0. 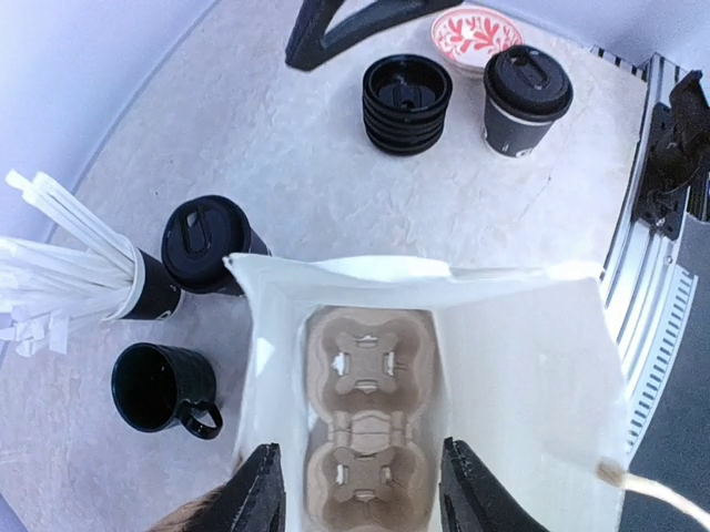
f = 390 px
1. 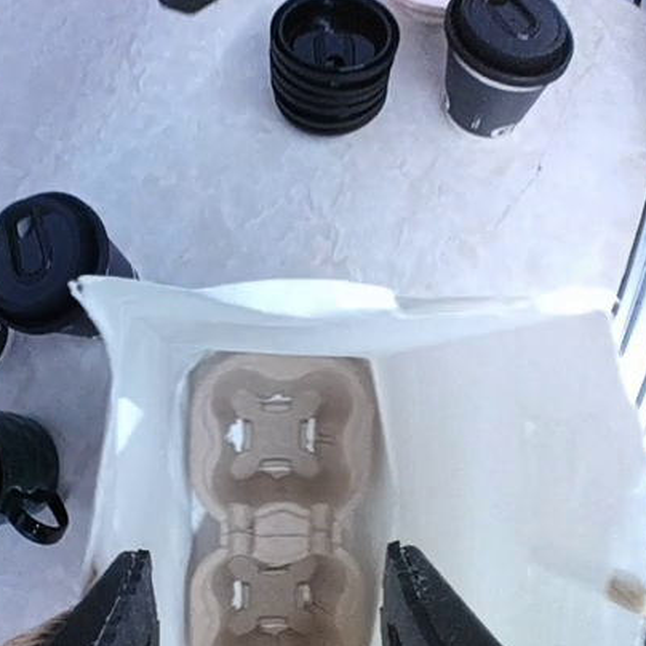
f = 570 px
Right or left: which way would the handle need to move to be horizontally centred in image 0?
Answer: Right
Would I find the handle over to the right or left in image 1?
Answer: Left
